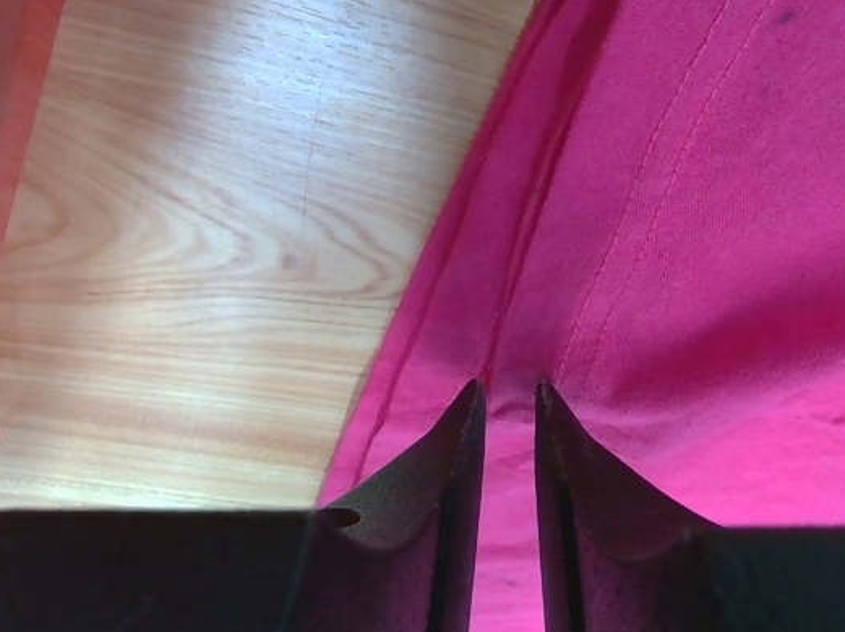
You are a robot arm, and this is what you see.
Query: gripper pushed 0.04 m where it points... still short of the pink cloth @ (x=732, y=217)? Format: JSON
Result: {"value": false}
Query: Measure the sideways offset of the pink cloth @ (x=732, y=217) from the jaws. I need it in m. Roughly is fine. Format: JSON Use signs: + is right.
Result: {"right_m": 0.05}
